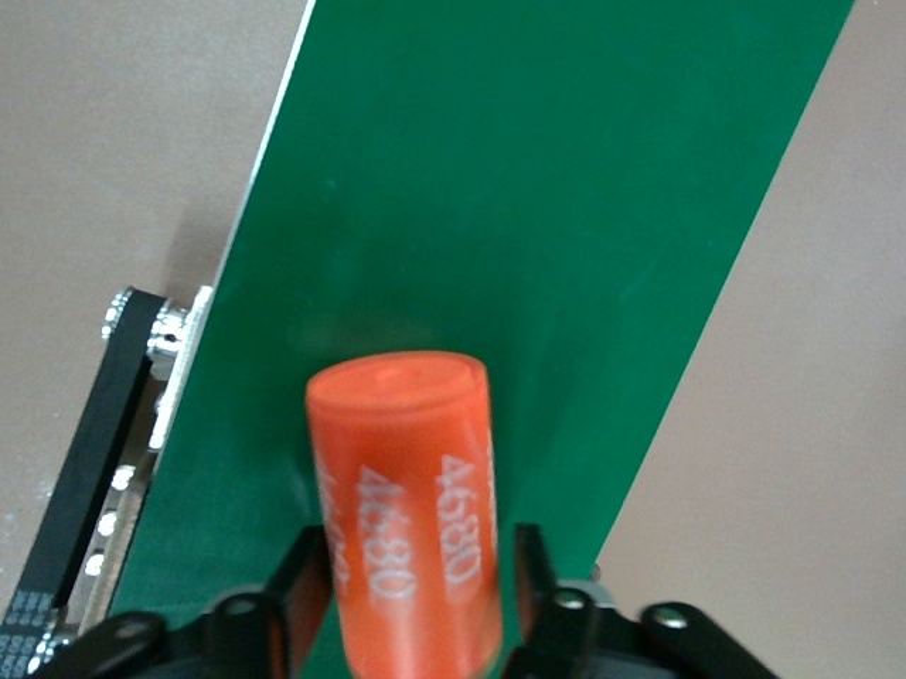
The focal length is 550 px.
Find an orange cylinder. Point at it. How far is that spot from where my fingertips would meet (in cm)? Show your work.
Where the fingertips would meet: pixel (422, 552), depth ≈ 16.4 cm
Orange cylinder: pixel (402, 515), depth ≈ 12.5 cm
Ahead = object depth − fingertip depth = 12.5 − 16.4 = -3.9 cm
Right of the fingertips ≈ -0.2 cm
Down from the fingertips ≈ -2.4 cm
Total distance = √(ahead² + right² + down²) = √((-3.9)² + (-0.2)² + (-2.4)²) = 4.6 cm
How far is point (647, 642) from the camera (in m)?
0.10
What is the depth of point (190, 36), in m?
0.19
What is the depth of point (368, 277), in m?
0.15
